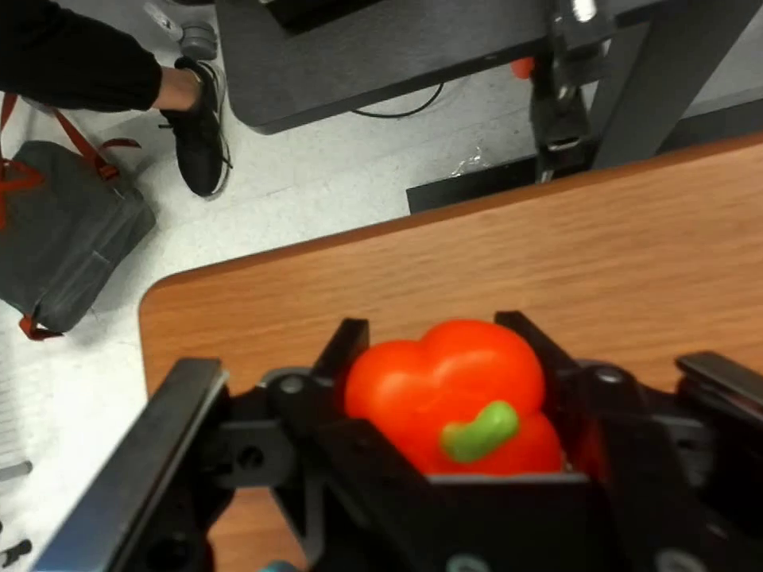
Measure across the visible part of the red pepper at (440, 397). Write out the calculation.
Real size ≈ 4.5 cm
Edge pixels: (345, 397), (544, 397)
Size in the image = 544 − 345 = 199 px
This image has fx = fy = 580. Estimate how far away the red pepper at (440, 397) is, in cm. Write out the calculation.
Distance from the camera = focal length × real size ÷ size in the image = 580 × 4.5 ÷ 199 = 13.1 cm
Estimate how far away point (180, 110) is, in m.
1.015
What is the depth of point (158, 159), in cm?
113.9
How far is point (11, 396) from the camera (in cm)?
122.1
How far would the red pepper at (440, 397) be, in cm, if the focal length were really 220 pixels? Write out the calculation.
Distance from the camera = focal length × real size ÷ size in the image = 220 × 4.5 ÷ 199 = 5.0 cm
